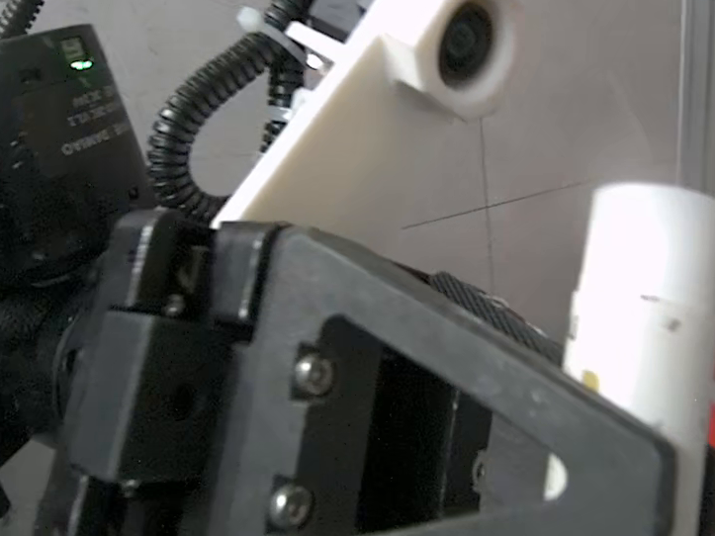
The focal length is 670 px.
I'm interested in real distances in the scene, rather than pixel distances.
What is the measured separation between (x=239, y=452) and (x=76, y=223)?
9.5cm

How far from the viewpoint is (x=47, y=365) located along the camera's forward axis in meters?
0.200

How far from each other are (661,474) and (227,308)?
0.082 metres

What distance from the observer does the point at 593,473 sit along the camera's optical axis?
0.095 m

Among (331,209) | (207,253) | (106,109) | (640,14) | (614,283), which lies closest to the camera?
(614,283)

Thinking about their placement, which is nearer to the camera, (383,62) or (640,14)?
(383,62)

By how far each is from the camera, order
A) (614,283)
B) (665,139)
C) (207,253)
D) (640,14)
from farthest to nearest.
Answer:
(665,139)
(640,14)
(207,253)
(614,283)

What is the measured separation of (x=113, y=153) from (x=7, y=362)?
6.5cm

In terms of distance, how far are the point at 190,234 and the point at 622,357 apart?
8.7 centimetres

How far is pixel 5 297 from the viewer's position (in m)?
0.202

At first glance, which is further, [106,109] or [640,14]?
[640,14]

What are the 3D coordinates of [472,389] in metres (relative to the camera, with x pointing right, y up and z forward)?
(0.019, -0.018, 0.108)

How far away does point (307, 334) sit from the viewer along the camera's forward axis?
0.408 feet

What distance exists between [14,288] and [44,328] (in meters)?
0.013

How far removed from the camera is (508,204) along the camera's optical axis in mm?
737

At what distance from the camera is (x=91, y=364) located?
5.29 inches

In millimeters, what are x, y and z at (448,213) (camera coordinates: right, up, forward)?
(103, 57, 722)

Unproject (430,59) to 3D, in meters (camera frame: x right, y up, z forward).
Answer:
(0.017, 0.044, 0.147)

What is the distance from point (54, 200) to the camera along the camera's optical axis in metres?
0.188

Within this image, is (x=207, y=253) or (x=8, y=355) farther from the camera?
(x=8, y=355)

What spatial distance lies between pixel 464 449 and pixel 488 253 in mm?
610

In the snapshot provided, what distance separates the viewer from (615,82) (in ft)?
2.359

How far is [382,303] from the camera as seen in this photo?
0.119 meters
